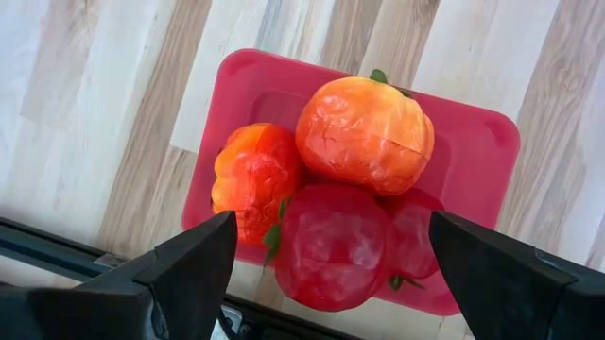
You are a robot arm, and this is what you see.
Forward distance along the approach axis, fingertips to the orange tomato @ (365,135) (m)? No need to be exact. 0.06 m.
Relative to the TCP, is the orange tomato @ (365,135) off to the right? Answer yes or no. Yes.
